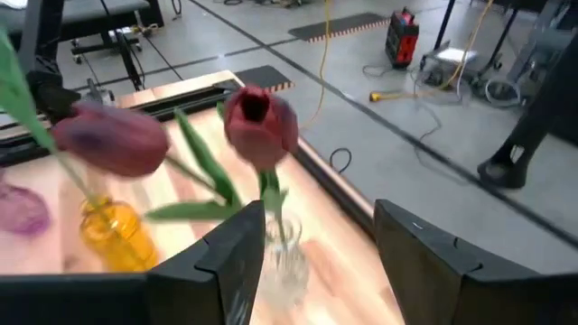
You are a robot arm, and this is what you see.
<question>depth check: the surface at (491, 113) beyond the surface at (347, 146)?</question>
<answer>Yes.</answer>
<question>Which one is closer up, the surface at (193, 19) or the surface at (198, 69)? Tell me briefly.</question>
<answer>The surface at (198, 69), I think.</answer>
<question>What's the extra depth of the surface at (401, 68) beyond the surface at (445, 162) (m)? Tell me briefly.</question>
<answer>Around 1.05 m, I think.</answer>
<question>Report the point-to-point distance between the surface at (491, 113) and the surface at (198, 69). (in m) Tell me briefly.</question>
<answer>Looks like 2.69 m.</answer>
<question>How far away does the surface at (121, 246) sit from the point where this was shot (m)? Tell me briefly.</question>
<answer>0.35 m, roughly.</answer>
